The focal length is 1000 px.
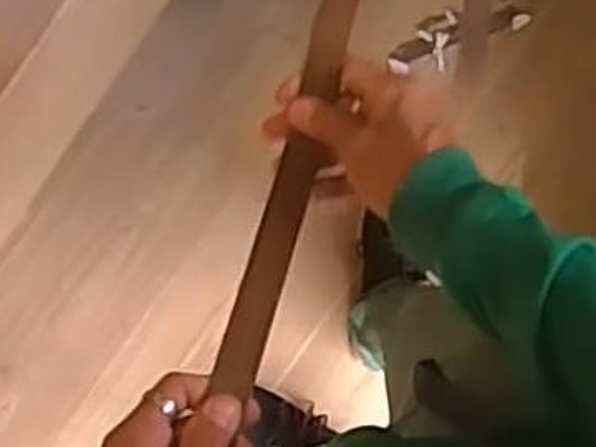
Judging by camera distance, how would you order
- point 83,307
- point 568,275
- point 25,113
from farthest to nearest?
1. point 83,307
2. point 25,113
3. point 568,275

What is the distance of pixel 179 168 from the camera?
1395 mm

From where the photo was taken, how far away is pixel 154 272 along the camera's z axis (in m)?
1.407

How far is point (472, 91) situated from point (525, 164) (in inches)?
5.06

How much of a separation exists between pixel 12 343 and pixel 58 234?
0.552ft

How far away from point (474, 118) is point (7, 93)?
805 millimetres

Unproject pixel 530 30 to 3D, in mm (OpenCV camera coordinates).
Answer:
(330, -274, 1449)

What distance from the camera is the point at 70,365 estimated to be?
54.98 inches

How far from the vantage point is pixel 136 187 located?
4.535 ft

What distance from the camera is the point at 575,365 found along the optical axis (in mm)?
458

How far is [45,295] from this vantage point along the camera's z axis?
137.5cm

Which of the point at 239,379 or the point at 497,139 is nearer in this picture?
the point at 239,379

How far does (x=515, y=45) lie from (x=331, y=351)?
20.00 inches

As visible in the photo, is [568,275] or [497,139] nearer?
[568,275]

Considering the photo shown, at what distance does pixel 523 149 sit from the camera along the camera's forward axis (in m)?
1.443

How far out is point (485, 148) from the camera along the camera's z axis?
4.693 ft

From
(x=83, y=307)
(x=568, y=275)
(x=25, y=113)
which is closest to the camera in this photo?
(x=568, y=275)

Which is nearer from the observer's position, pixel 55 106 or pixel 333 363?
pixel 55 106

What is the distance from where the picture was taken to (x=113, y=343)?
4.631ft

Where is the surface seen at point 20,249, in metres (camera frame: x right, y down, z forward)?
(-0.384, 0.036, 1.363)

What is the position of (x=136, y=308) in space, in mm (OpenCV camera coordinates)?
(-231, 122, 1411)

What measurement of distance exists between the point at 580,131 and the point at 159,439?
1.109m

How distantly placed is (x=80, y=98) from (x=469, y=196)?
0.578m
